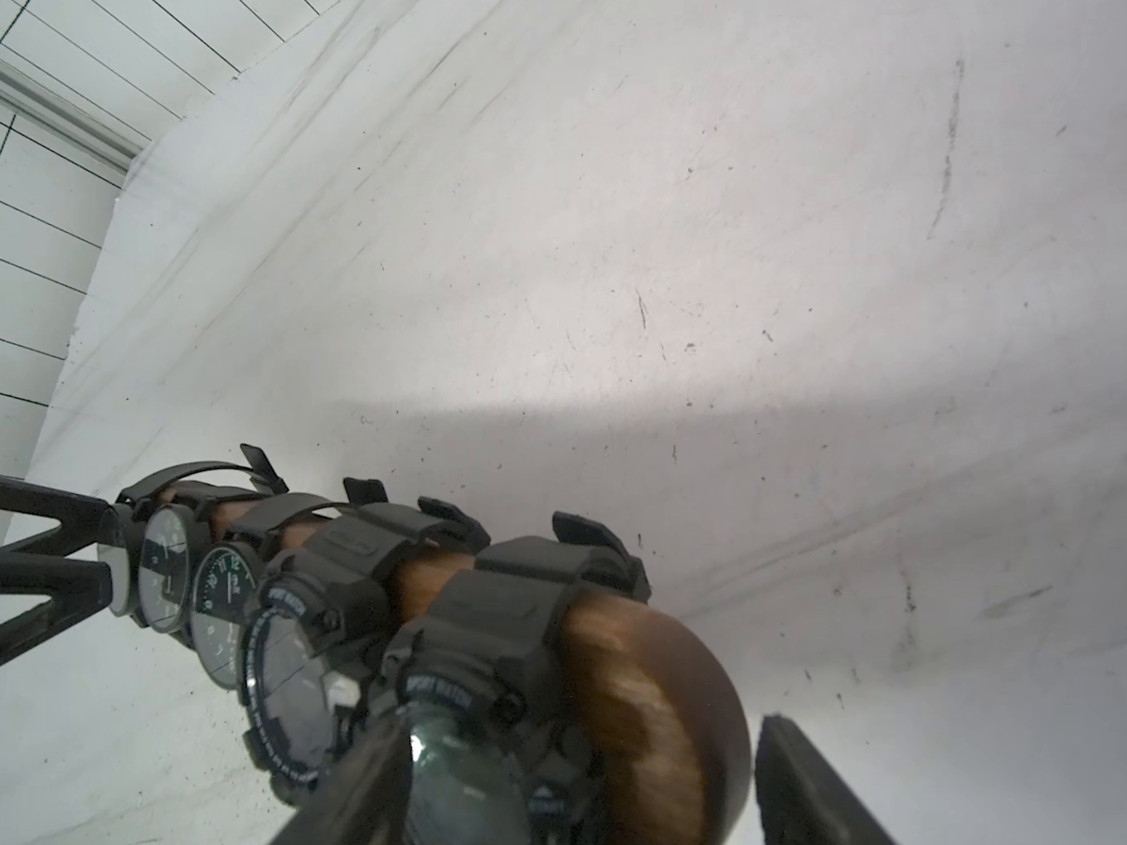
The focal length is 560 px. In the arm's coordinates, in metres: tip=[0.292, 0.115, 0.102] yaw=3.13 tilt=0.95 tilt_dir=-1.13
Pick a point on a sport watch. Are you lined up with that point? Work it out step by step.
Sport watch: pixel (470, 805)
Going straight down, the gripper lands at: (585, 749)
Gap right in the picture: about -0.019 m
Gap up in the picture: about -0.009 m
Picture right, in the arm's axes = (cos(yaw), sin(yaw)) = (cos(3.13), sin(3.13)) = (-1.000, 0.012)
Picture up, in the arm's axes = (-sin(yaw), cos(yaw)) = (-0.012, -1.000)
Move = gap right * picture right + gap up * picture up = -0.019 * (-1.000, 0.012) + (-0.009) * (-0.012, -1.000) = (0.019, 0.009) m
Target = tip + move = (0.292, 0.115) + (0.019, 0.009) = (0.311, 0.124) m
Length of the move = sqrt(0.019^2 + 0.009^2) = 0.021 m
Lined up (within 0.02 m)? 0.021 >= 0.02, so no
